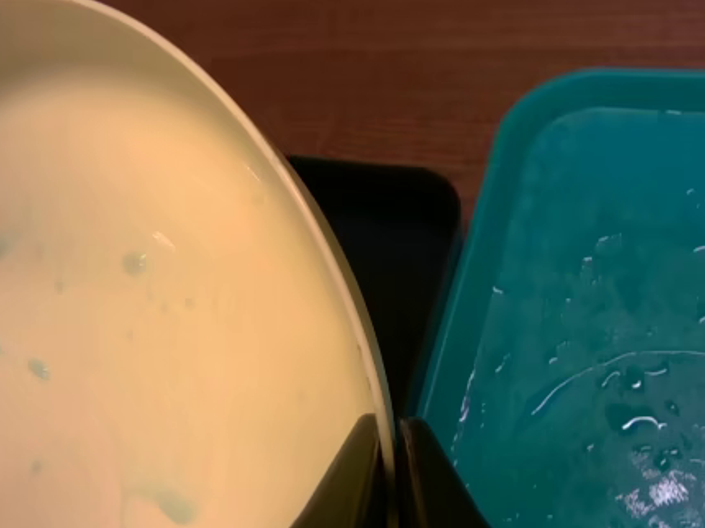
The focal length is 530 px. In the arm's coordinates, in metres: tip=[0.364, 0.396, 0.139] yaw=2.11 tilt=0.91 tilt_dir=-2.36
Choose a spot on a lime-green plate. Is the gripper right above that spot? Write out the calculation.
Lime-green plate: pixel (86, 287)
Where the gripper would land: (493, 480)
Gap right in the picture ≈ -0.076 m
Gap up in the picture ≈ 0.037 m
Picture right, in the arm's axes = (cos(yaw), sin(yaw)) = (cos(2.11), sin(2.11)) = (-0.513, 0.858)
Picture up, in the arm's axes = (-sin(yaw), cos(yaw)) = (-0.858, -0.513)
Move = gap right * picture right + gap up * picture up = -0.076 * (-0.513, 0.858) + 0.037 * (-0.858, -0.513) = (0.007, -0.084) m
Goal = tip + move = (0.364, 0.396) + (0.007, -0.084) = (0.371, 0.312) m
Distance to move = sqrt(0.007^2 + (-0.084)^2) = 0.084 m
Lined up (within 0.02 m)? 0.084 >= 0.02, so no
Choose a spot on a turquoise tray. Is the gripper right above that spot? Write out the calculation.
Turquoise tray: pixel (658, 287)
Where the gripper would land: (493, 480)
Gap right in the picture ≈ 0.077 m
Gap up in the picture ≈ 0.076 m
Picture right, in the arm's axes = (cos(yaw), sin(yaw)) = (cos(2.11), sin(2.11)) = (-0.513, 0.858)
Picture up, in the arm's axes = (-sin(yaw), cos(yaw)) = (-0.858, -0.513)
Move = gap right * picture right + gap up * picture up = 0.077 * (-0.513, 0.858) + 0.076 * (-0.858, -0.513) = (-0.105, 0.027) m
Goal = tip + move = (0.364, 0.396) + (-0.105, 0.027) = (0.259, 0.423) m
Distance to move = sqrt((-0.105)^2 + 0.027^2) = 0.108 m
Lined up (within 0.02 m)? 0.108 >= 0.02, so no
